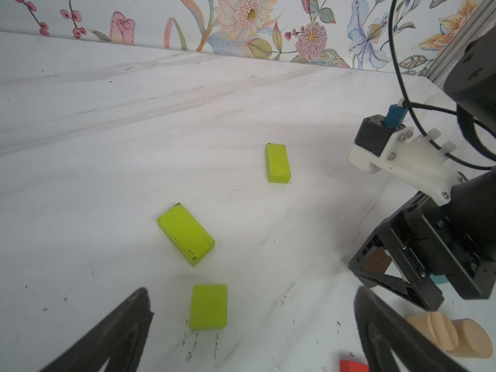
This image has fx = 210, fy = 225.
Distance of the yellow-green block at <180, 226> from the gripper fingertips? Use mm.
Estimated at 149 mm.

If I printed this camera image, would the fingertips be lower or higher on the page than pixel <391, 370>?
The fingertips are higher in the camera image.

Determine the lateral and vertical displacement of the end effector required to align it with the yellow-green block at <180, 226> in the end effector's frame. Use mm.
Move 75 mm left and 53 mm down.

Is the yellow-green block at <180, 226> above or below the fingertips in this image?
The yellow-green block at <180, 226> appears above the fingertips in the image.

